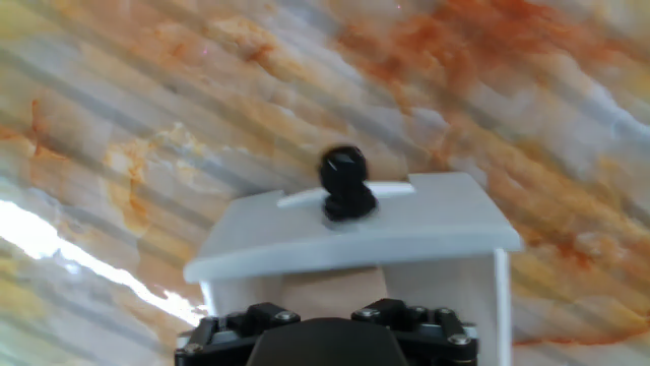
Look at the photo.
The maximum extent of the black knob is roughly 3.8 cm.
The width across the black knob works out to 2.2 cm.
